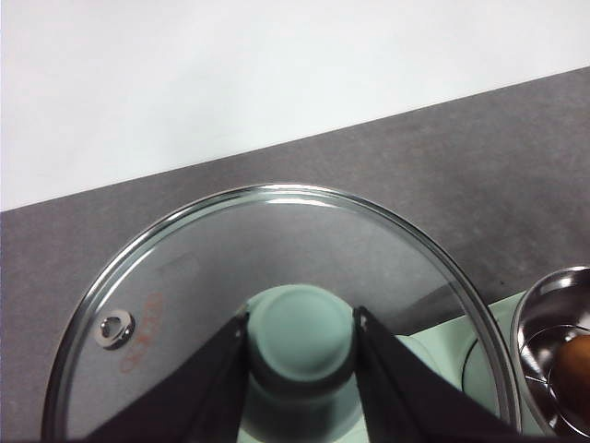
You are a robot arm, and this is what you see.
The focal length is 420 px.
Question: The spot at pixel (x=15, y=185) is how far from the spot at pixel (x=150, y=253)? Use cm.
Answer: approximately 40.2 cm

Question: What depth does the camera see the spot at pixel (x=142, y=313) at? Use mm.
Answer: approximately 158 mm

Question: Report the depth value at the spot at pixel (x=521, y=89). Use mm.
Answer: approximately 668 mm

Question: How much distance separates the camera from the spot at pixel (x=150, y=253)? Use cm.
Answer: approximately 16.5 cm

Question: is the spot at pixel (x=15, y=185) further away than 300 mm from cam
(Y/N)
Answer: Y

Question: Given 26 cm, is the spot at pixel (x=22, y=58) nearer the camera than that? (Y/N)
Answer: N

